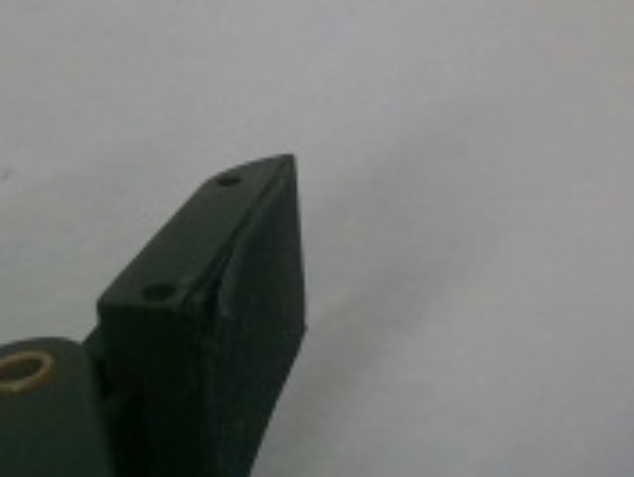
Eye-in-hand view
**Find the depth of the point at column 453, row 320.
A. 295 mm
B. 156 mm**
B

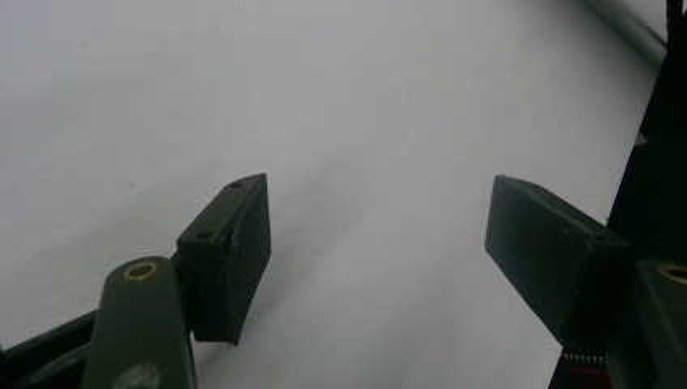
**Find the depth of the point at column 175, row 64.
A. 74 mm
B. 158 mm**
B

